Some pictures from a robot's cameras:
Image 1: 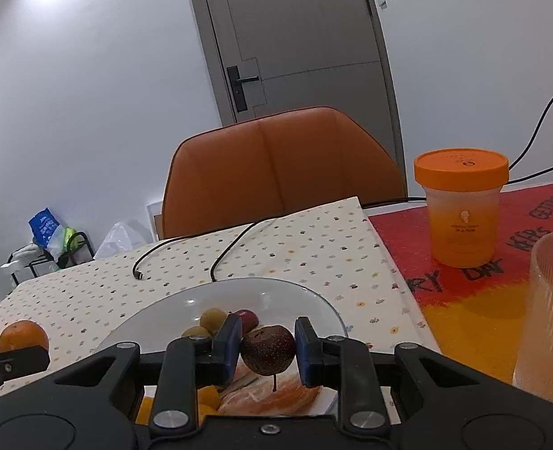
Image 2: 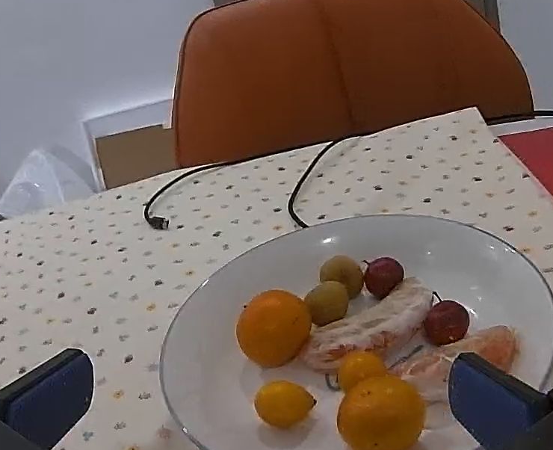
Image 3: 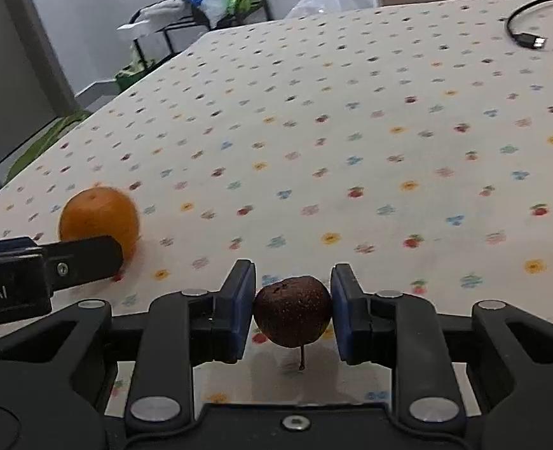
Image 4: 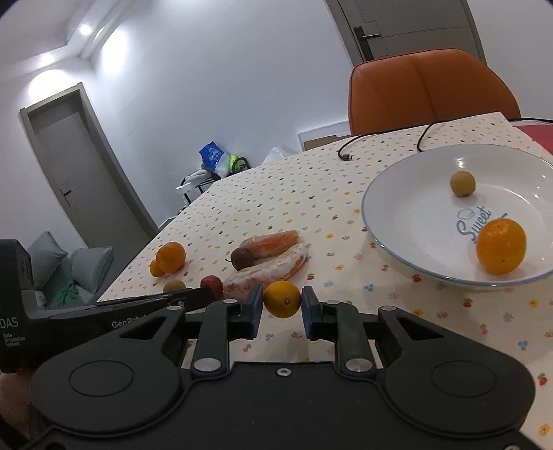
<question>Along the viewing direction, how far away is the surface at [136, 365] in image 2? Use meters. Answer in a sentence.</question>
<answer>The image puts the surface at [136, 365] in image 2 at a depth of 0.342 m.</answer>
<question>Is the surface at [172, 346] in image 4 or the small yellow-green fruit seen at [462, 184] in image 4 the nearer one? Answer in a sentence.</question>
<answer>The surface at [172, 346] in image 4 and the small yellow-green fruit seen at [462, 184] in image 4 differ in depth, and the closer of them is the surface at [172, 346] in image 4.</answer>
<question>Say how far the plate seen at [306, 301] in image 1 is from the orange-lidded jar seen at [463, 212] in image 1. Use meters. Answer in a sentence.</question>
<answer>The actual distance between the plate seen at [306, 301] in image 1 and the orange-lidded jar seen at [463, 212] in image 1 is close to 0.172 m.</answer>
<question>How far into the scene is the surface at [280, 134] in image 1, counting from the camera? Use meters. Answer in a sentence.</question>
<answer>The scene depth at the surface at [280, 134] in image 1 is 0.684 m.</answer>
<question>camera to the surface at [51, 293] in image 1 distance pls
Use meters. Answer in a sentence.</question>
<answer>Along the camera's viewing axis, the surface at [51, 293] in image 1 is 0.473 m out.</answer>
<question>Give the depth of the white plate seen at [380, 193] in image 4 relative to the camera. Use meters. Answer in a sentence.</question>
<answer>The depth of the white plate seen at [380, 193] in image 4 is 0.231 m.</answer>
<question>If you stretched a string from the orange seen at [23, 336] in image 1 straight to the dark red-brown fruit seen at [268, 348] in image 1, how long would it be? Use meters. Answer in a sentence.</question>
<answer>The orange seen at [23, 336] in image 1 and the dark red-brown fruit seen at [268, 348] in image 1 sit about 0.188 m from each other.</answer>
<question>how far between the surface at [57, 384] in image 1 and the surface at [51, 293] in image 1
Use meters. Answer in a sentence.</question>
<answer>A string stretched from the surface at [57, 384] in image 1 to the surface at [51, 293] in image 1 would measure 0.536 m.</answer>
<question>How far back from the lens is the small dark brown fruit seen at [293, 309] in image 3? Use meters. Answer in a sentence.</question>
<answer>As far as I can tell, the small dark brown fruit seen at [293, 309] in image 3 is 0.121 m from the camera.</answer>
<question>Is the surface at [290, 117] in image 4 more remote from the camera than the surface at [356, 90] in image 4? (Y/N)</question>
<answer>Y</answer>
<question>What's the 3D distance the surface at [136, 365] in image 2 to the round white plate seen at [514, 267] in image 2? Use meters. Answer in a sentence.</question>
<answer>The vector from the surface at [136, 365] in image 2 to the round white plate seen at [514, 267] in image 2 has a length of 0.237 m.</answer>
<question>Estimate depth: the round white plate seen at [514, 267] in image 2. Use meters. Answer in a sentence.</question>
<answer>The round white plate seen at [514, 267] in image 2 has a depth from the camera of 0.293 m.</answer>
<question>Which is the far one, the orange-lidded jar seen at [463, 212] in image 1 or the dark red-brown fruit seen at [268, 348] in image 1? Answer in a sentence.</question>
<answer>Between the dark red-brown fruit seen at [268, 348] in image 1 and the orange-lidded jar seen at [463, 212] in image 1, the one that lies farther from the camera is the orange-lidded jar.</answer>
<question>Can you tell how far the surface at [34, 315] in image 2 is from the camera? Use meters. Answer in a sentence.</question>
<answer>The scene depth at the surface at [34, 315] in image 2 is 0.420 m.</answer>
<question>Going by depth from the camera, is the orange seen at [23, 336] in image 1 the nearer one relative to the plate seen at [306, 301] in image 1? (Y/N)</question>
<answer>Y</answer>
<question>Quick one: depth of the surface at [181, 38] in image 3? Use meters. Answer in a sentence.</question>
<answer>From the lens, the surface at [181, 38] in image 3 is about 2.040 m away.</answer>
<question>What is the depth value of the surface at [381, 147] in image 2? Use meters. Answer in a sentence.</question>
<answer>The distance from the camera to the surface at [381, 147] in image 2 comes out to 0.541 m.</answer>
